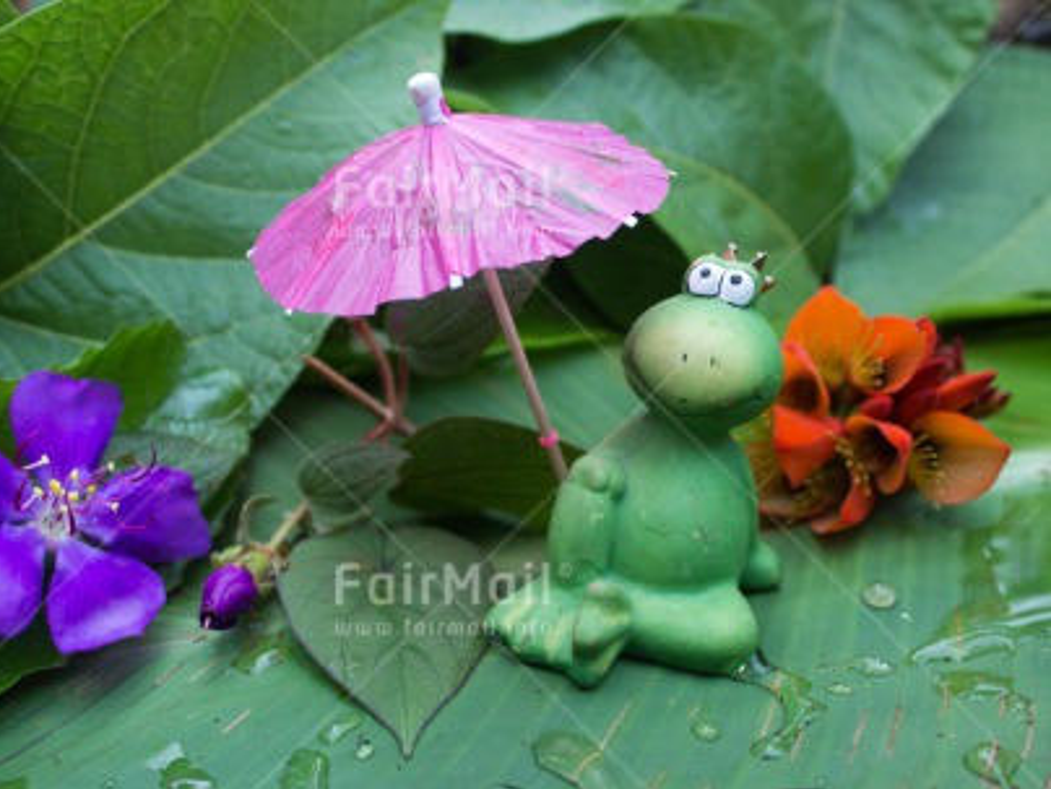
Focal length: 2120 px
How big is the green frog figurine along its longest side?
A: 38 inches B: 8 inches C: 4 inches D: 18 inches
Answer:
C
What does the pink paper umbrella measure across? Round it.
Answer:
3 inches
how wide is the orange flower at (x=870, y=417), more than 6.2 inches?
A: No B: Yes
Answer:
A
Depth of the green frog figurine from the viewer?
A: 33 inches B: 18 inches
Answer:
B
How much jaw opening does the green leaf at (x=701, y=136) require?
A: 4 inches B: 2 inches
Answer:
A
